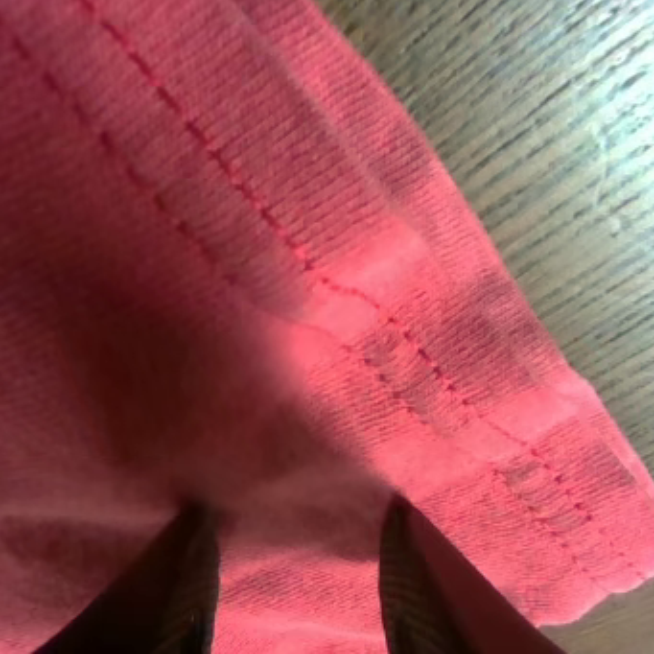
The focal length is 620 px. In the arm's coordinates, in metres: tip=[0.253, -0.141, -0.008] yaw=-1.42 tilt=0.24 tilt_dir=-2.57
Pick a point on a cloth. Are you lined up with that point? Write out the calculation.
Cloth: at (100, 282)
Where the gripper would land: (296, 533)
Gap right in the image ≈ -0.021 m
Gap up in the image ≈ 0.046 m
Image right, in the arm's axes = (cos(yaw), sin(yaw)) = (cos(-1.42), sin(-1.42)) = (0.150, -0.989)
Image up, in the arm's axes = (-sin(yaw), cos(yaw)) = (0.989, 0.150)
Move = gap right × image right + gap up × image up = -0.021 × (0.150, -0.989) + 0.046 × (0.989, 0.150) = (0.042, 0.028) m
New position = tip + move = (0.253, -0.141) + (0.042, 0.028) = (0.295, -0.113) m
Length of the move = √(0.042² + 0.028²) = 0.050 m
Lined up (within 0.02 m)? 0.050 ≥ 0.02, so no
